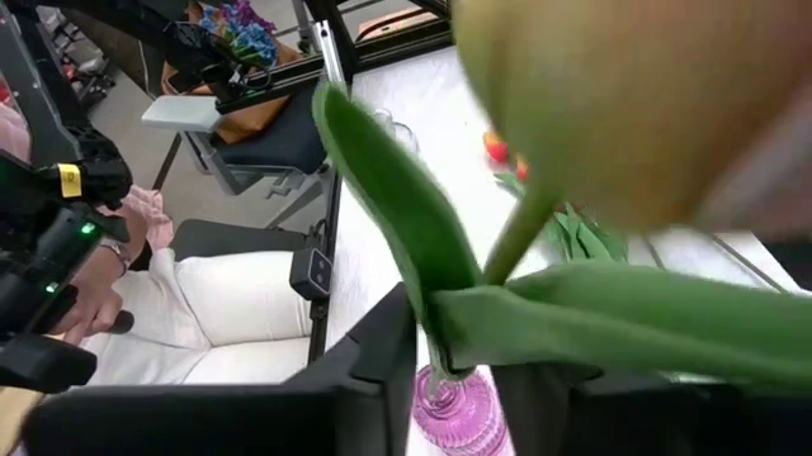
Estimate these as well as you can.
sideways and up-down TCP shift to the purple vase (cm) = 2.0 to the right, 15.3 down
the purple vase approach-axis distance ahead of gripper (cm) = 11.3
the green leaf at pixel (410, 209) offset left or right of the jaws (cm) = 1.1 to the left
